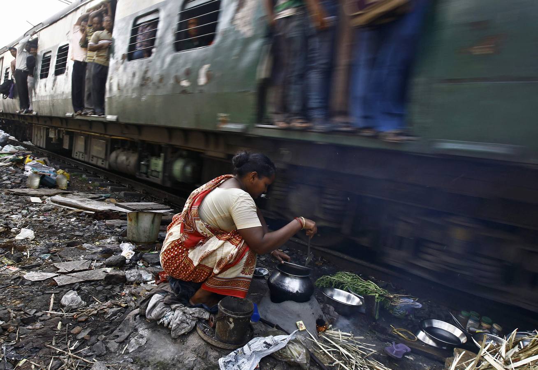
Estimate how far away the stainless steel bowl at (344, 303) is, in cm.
295.3
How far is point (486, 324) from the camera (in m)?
2.708
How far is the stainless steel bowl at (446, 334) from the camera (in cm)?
266.0
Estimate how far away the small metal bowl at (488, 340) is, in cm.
247.1
